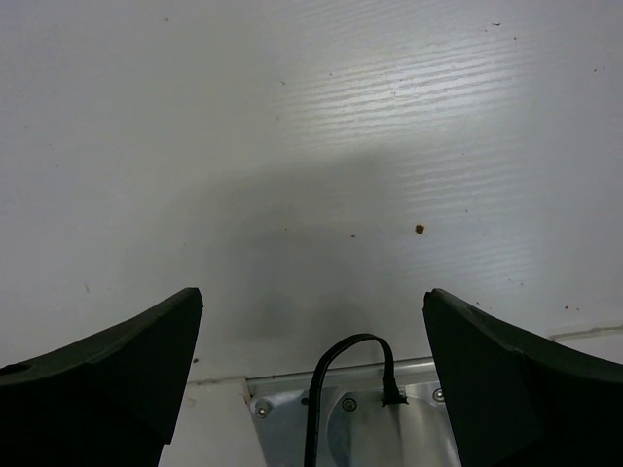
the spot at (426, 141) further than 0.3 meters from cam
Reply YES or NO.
NO

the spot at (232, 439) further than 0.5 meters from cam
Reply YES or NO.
NO

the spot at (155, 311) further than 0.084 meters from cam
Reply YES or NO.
YES

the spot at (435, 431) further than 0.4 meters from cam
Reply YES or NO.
NO

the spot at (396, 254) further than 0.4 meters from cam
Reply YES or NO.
NO

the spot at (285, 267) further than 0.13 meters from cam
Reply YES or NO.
YES

